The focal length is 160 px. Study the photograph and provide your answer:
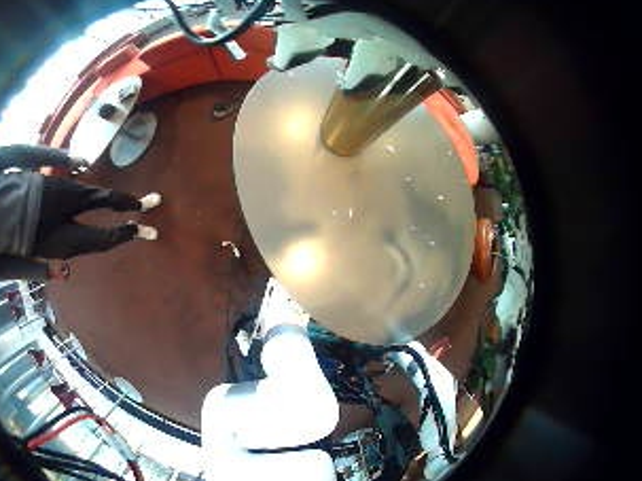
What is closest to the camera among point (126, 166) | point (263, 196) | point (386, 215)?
point (263, 196)

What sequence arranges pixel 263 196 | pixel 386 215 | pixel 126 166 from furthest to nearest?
pixel 126 166 > pixel 386 215 > pixel 263 196

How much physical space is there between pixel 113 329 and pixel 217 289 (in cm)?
190.7

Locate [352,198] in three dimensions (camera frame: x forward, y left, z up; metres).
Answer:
(0.366, -0.072, 0.092)

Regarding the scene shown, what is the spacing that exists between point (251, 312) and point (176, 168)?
1.503m

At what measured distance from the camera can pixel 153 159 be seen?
887mm

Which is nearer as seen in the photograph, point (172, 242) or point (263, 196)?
point (263, 196)

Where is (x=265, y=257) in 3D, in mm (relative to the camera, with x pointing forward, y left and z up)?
(312, 111, -33)

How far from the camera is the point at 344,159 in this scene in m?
0.359

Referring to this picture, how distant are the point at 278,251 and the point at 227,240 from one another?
3.364ft

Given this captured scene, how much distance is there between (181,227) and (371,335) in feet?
4.863

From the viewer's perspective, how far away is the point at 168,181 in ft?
3.116

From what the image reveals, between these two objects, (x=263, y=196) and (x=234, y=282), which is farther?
(x=234, y=282)

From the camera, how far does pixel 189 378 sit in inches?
37.41

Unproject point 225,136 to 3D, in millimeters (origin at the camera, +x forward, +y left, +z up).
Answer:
(1109, 716, 963)

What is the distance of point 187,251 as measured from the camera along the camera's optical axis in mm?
1006

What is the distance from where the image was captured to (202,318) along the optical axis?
103.3cm

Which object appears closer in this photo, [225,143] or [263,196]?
[263,196]

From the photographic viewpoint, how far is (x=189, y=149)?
1009 millimetres

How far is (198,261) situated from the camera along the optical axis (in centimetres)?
103.6

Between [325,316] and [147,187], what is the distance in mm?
1817

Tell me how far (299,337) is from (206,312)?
1335mm

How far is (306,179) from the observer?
0.330m
